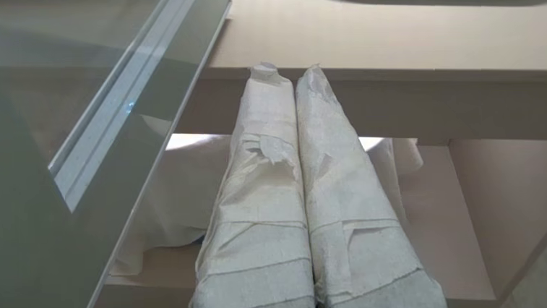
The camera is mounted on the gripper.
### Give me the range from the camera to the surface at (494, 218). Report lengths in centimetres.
about 81.7 centimetres

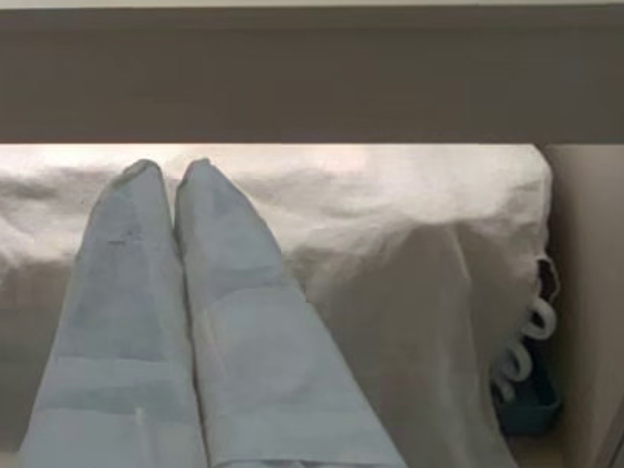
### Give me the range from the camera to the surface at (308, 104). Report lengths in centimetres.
about 65.8 centimetres

